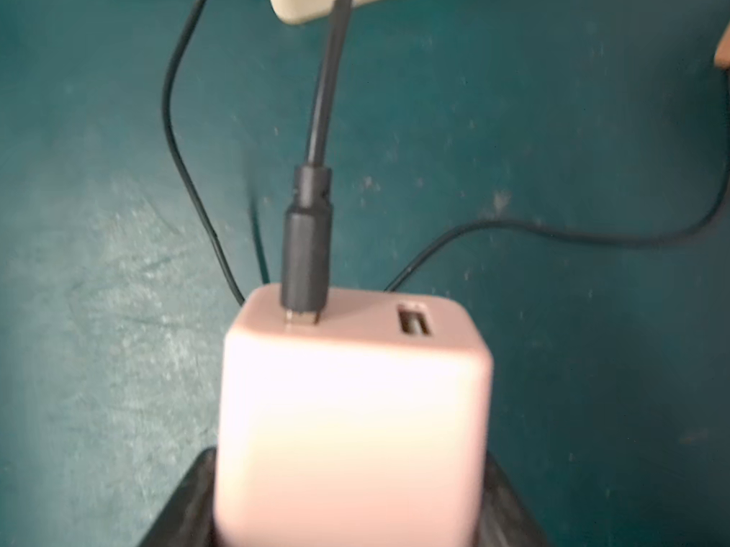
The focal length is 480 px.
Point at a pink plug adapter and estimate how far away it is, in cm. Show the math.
Position in the image: (352, 398)
Opposite edges: (217, 451), (482, 472)
Span in the image = √((482 - 217)² + (472 - 451)²) = 266 px
True span ≈ 4.0 cm
Distance = focal length · true span / span in the image = 480 · 4.0 / 266 = 7.2 cm
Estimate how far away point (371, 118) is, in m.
0.23
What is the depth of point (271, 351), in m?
0.07
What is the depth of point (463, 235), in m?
0.22
